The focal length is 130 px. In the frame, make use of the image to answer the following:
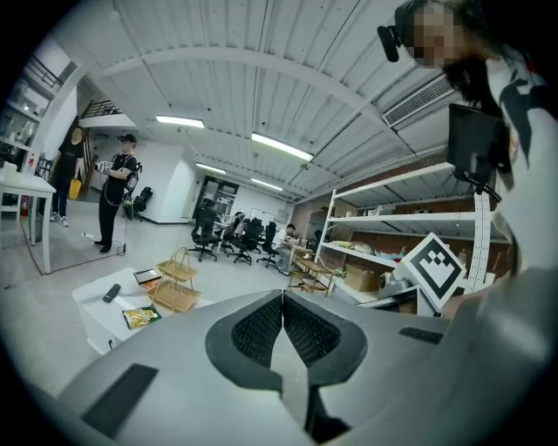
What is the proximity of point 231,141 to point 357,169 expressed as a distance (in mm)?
3215

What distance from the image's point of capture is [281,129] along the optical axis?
2215 mm

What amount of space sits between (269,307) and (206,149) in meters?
5.053

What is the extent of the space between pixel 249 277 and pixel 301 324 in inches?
98.80

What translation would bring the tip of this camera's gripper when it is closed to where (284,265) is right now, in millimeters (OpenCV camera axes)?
(83, 925, 3020)

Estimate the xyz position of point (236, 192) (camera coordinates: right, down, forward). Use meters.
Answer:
(-1.732, -1.271, 4.927)

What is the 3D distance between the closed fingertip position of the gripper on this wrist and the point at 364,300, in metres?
1.369

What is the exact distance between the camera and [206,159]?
4316mm

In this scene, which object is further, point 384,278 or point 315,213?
point 315,213

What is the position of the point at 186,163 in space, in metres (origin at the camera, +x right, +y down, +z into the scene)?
(-3.441, -2.259, 3.915)

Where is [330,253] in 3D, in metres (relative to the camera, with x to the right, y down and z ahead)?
(1.087, 0.626, 2.730)

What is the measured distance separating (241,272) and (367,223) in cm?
230.8

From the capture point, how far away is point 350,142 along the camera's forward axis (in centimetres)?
199.1

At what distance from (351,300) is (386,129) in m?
2.506

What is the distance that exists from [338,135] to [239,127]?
2.053 meters

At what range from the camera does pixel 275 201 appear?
523.8 centimetres

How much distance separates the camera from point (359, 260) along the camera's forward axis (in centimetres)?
192.8

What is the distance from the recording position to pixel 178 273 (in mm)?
583

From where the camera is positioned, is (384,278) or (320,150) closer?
(384,278)

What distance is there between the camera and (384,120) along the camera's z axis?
3.669 ft

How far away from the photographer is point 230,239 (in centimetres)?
323.0

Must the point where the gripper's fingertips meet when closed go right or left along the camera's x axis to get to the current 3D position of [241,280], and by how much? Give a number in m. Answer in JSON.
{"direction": "left", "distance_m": 0.682}

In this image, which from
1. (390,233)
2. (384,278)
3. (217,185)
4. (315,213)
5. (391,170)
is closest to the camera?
(384,278)

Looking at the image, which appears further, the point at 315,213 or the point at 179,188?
the point at 179,188

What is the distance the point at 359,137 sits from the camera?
70.37 inches

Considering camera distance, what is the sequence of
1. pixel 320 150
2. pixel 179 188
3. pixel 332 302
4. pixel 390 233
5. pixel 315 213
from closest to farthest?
pixel 332 302 < pixel 390 233 < pixel 320 150 < pixel 315 213 < pixel 179 188

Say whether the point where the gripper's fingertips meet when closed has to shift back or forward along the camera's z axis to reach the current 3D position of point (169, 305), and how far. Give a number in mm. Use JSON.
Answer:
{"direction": "forward", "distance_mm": 364}
